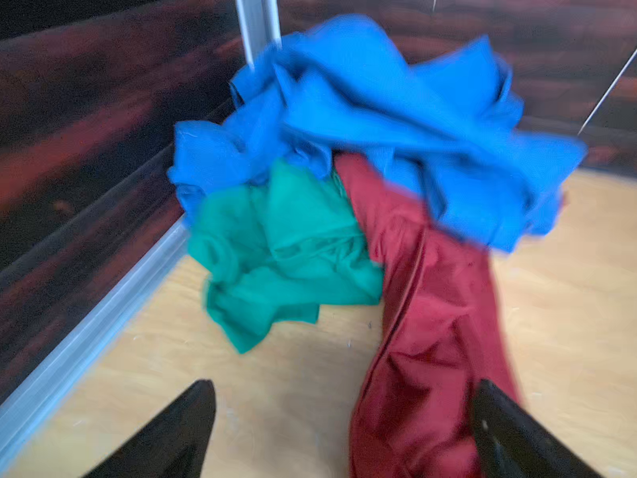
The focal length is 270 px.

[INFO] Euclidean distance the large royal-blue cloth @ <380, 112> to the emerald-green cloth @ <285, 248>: 13 cm.
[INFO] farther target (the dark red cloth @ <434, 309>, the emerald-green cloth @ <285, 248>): The emerald-green cloth.
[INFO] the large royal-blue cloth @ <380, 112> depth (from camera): 21 cm.
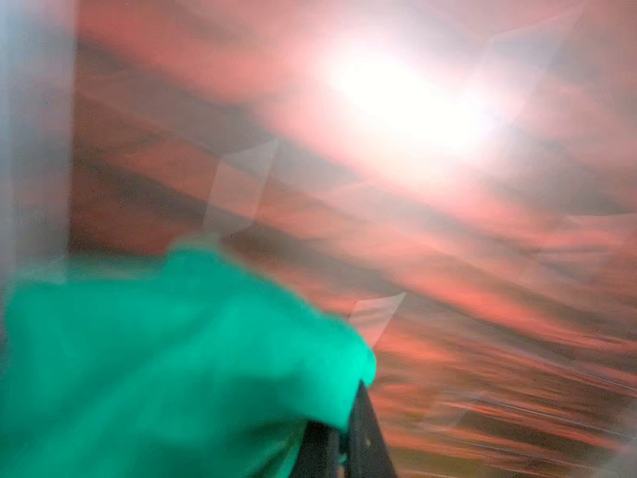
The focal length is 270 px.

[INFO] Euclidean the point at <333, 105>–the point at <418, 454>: 62 cm.
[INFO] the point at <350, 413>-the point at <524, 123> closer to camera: The point at <350, 413>.
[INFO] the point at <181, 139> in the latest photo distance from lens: 30 cm.
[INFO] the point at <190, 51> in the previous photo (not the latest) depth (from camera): 31 cm.
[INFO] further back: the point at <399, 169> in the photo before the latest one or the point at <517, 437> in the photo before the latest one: The point at <399, 169> in the photo before the latest one.
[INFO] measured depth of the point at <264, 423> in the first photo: 18 cm.
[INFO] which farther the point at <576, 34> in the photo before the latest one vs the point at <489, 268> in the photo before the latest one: The point at <576, 34> in the photo before the latest one.
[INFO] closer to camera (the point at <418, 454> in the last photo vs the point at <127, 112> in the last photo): The point at <127, 112> in the last photo.
